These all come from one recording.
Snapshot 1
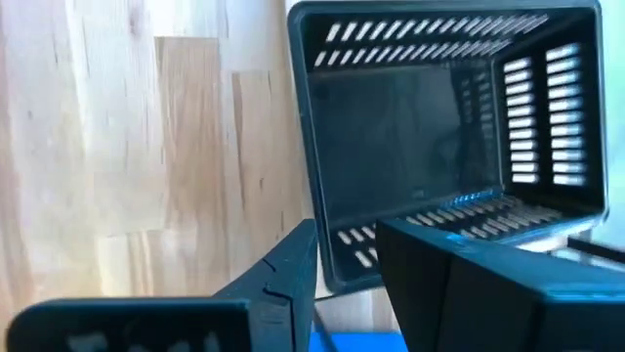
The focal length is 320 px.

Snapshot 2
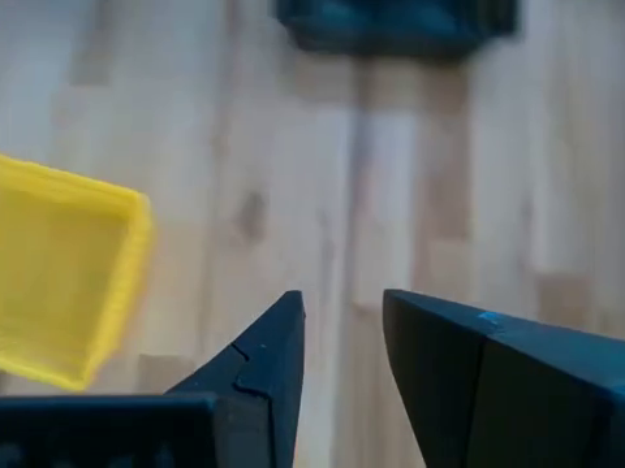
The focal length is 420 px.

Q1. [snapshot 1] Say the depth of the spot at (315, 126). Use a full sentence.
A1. By my estimate, the spot at (315, 126) is 22.4 centimetres from the camera.

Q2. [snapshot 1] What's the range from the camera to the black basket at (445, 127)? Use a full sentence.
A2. The distance between the lens and the black basket at (445, 127) is 25.1 centimetres.

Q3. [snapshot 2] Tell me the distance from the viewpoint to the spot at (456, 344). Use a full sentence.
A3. Relative to the camera, the spot at (456, 344) sits at a depth of 7.0 centimetres.

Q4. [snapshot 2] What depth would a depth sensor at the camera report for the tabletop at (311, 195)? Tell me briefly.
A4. The depth of the tabletop at (311, 195) is 29.6 centimetres.

